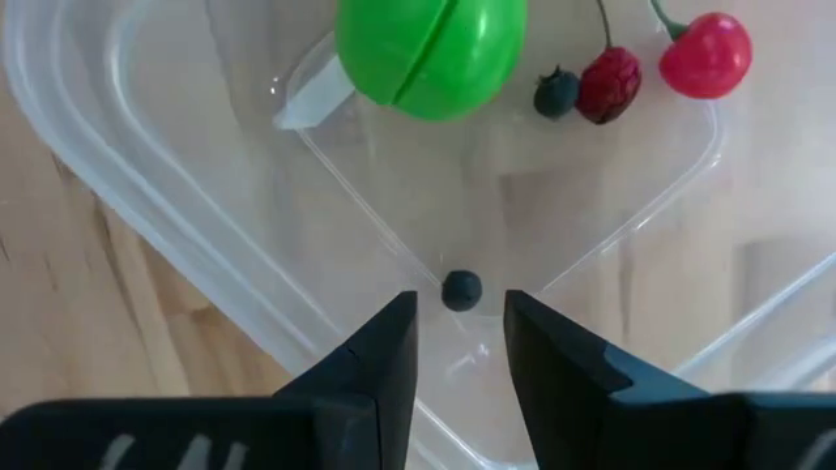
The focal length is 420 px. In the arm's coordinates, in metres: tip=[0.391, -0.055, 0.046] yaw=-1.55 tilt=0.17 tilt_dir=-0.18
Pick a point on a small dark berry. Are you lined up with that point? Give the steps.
Small dark berry: pixel (460, 287)
Going straight down, the gripper lands at: (444, 257)
Error right in the image: about 0.006 m
Error up in the image: about -0.011 m
Image right, in the arm's axes = (cos(yaw), sin(yaw)) = (cos(-1.55), sin(-1.55)) = (0.021, -1.000)
Image up, in the arm's axes = (-sin(yaw), cos(yaw)) = (1.000, 0.021)
Move = error right * image right + error up * image up = 0.006 * (0.021, -1.000) + (-0.011) * (1.000, 0.021) = (-0.011, -0.006) m
Target = tip + move = (0.391, -0.055) + (-0.011, -0.006) = (0.380, -0.061) m
Distance to move = sqrt((-0.011)^2 + (-0.006)^2) = 0.013 m
Lined up (within 0.02 m)? 0.013 < 0.02, so yes
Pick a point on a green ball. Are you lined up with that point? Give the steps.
Green ball: pixel (431, 47)
Going straight down, the gripper lands at: (444, 257)
Error right in the image: about -0.008 m
Error up in the image: about 0.066 m
Image right, in the arm's axes = (cos(yaw), sin(yaw)) = (cos(-1.55), sin(-1.55)) = (0.021, -1.000)
Image up, in the arm's axes = (-sin(yaw), cos(yaw)) = (1.000, 0.021)
Move = error right * image right + error up * image up = -0.008 * (0.021, -1.000) + 0.066 * (1.000, 0.021) = (0.066, 0.009) m
Target = tip + move = (0.391, -0.055) + (0.066, 0.009) = (0.457, -0.046) m
Distance to move = sqrt(0.066^2 + 0.009^2) = 0.067 m
Lined up (within 0.02 m)? 0.067 >= 0.02, so no
